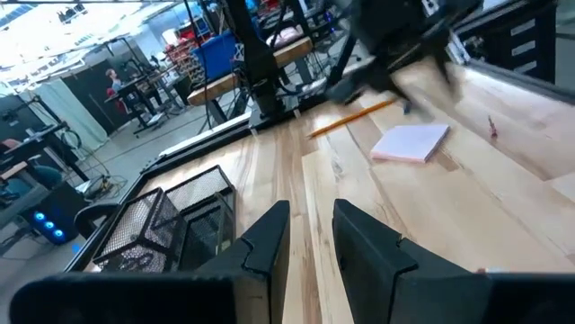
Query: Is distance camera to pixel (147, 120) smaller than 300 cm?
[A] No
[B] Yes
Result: [A]
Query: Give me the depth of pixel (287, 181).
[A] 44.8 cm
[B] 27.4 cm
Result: [A]
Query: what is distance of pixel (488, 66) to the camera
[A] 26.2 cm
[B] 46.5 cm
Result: [B]
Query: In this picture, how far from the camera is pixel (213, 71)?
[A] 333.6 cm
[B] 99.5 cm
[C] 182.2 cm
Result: [C]
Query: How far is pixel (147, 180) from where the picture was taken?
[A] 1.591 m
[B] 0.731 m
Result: [B]
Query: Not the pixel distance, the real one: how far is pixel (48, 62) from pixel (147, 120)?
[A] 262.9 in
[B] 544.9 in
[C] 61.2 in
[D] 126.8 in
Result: [C]
